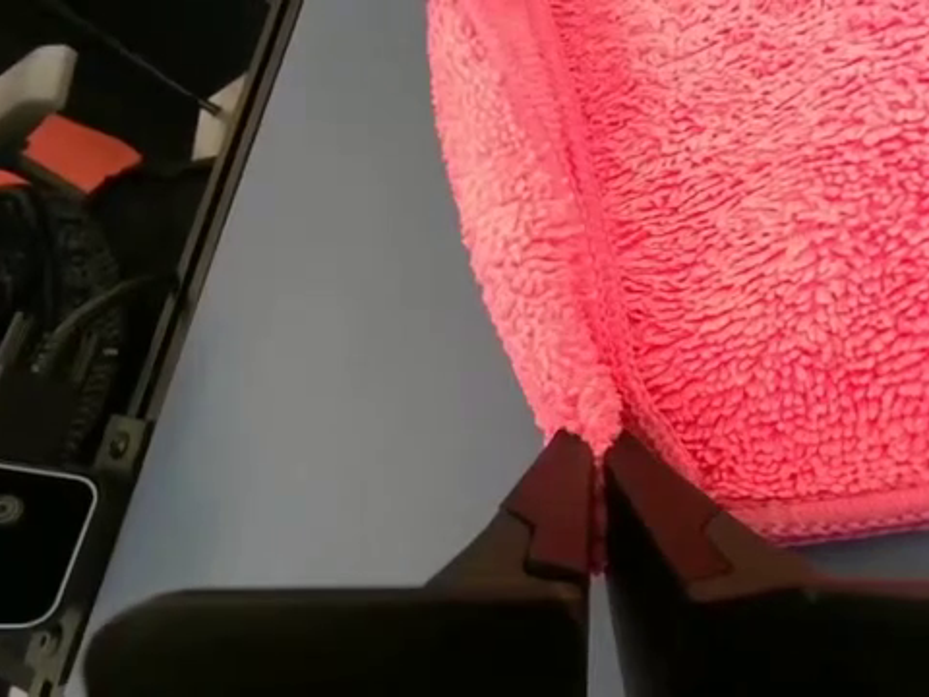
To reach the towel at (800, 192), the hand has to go right.
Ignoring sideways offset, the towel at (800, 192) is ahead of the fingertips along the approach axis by 2.2cm.
